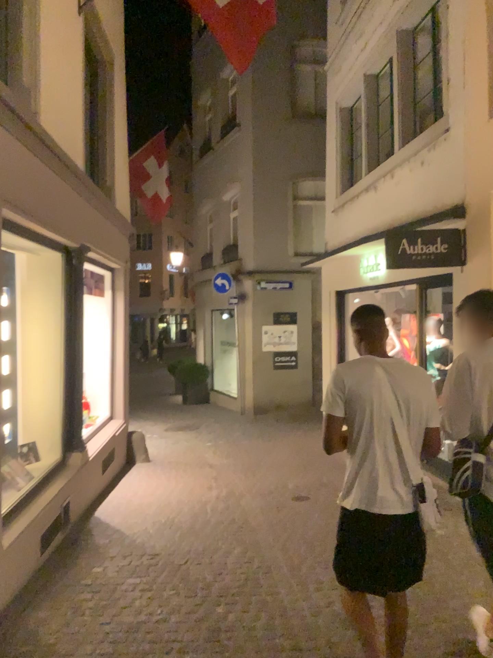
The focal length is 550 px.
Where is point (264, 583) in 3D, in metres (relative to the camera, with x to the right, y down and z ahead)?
(0.13, 1.76, 3.71)

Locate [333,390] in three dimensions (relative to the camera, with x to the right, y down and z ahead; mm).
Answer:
(379, 295, 2359)

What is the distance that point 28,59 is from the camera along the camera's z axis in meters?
3.88

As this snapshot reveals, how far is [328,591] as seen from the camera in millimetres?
3646

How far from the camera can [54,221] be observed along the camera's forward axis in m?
4.28

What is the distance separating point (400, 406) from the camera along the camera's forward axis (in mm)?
2312

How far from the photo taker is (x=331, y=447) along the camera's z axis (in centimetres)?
235

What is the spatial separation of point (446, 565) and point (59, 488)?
308cm

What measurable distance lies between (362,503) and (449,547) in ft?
7.56

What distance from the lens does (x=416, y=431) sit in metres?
2.34

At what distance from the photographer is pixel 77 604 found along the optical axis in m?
3.37

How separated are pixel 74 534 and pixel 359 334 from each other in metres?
3.23

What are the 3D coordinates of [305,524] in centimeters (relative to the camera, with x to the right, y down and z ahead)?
(54, 180, 490)

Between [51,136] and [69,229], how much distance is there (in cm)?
76

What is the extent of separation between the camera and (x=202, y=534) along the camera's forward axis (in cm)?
461

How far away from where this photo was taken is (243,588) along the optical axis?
11.9 feet
